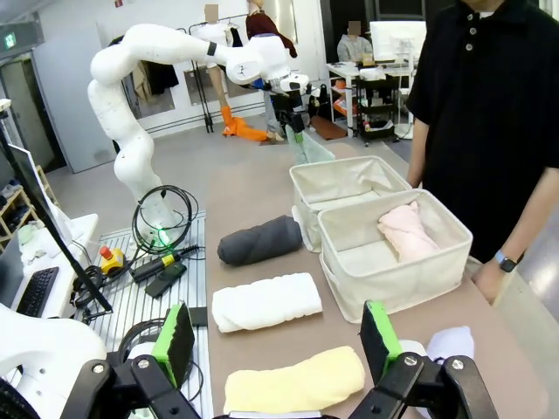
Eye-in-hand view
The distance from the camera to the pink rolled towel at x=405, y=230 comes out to 69 cm.
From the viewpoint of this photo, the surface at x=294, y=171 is 88 cm away.
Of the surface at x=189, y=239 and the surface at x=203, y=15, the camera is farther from the surface at x=203, y=15.
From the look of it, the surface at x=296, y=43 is 393 cm from the camera.
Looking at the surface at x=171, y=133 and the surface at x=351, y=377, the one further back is the surface at x=171, y=133.
